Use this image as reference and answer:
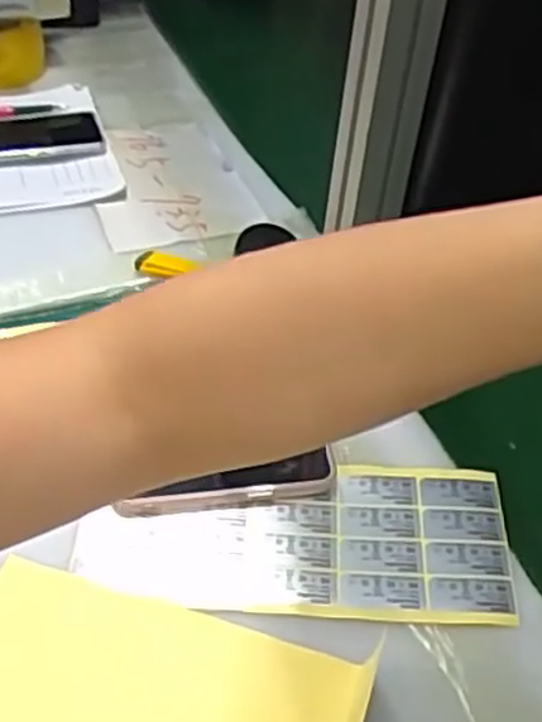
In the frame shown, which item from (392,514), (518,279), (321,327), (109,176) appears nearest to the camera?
(518,279)

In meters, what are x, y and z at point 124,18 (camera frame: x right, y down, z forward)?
(-0.187, -0.439, 1.144)

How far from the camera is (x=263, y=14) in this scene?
1.270 metres

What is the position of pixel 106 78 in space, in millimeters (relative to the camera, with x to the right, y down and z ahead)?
(-189, -325, 1029)

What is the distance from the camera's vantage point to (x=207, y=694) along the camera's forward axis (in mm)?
481

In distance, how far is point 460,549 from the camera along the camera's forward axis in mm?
561

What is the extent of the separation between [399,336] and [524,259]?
4.6 cm

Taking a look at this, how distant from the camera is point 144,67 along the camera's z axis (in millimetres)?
1052

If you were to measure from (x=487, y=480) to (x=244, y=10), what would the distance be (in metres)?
0.911

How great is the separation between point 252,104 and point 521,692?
103.0 centimetres

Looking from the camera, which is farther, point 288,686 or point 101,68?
point 101,68

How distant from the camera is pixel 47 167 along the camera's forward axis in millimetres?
861

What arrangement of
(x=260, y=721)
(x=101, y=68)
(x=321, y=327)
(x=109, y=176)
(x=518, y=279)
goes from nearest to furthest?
1. (x=518, y=279)
2. (x=321, y=327)
3. (x=260, y=721)
4. (x=109, y=176)
5. (x=101, y=68)

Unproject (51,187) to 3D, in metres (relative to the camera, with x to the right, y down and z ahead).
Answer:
(-0.207, -0.164, 0.842)

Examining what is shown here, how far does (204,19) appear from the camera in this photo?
126.2cm

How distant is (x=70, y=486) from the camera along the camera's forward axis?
0.984ft

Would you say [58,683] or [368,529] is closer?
[58,683]

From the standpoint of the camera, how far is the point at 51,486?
0.297 m

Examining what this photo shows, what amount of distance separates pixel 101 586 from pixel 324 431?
286 mm

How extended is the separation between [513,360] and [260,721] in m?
0.300

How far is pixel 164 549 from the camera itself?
553 mm

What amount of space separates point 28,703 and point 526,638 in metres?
0.289

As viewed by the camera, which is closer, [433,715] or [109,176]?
[433,715]
